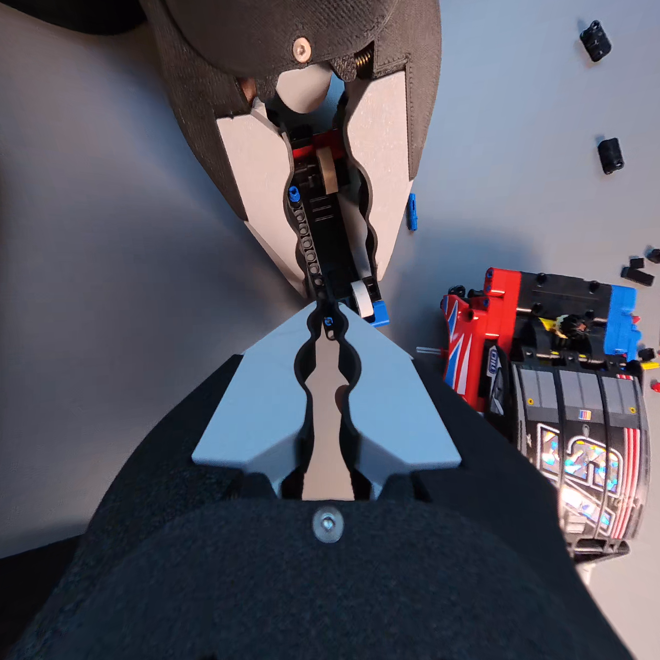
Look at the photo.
Estimate the camera's range to the surface at (583, 477). I need it in mm. Answer: ~134 mm
Report the depth value at the surface at (92, 629). I need it in mm. Answer: ~38 mm
the camera and the surface at (329, 206) less than 80 mm apart? Write 1 for yes and 0 for no. Answer: 0
Which is nearer to the camera, would you say: the surface at (31, 175) or the surface at (197, 95)? Answer: the surface at (197, 95)
Quick one: depth of the surface at (446, 163) (mm)? Answer: ~193 mm
distance camera the surface at (150, 272)
I need it in mm. Answer: ~178 mm
